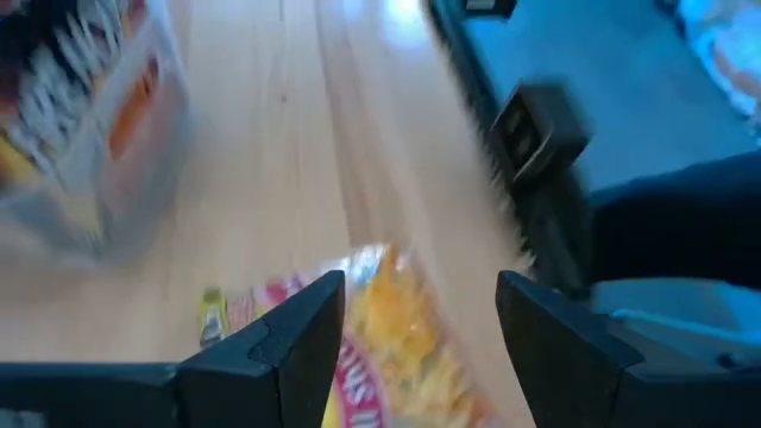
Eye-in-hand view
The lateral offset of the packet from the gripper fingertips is 0.002 meters to the left.
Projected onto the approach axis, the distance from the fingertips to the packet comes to 0.040 meters.
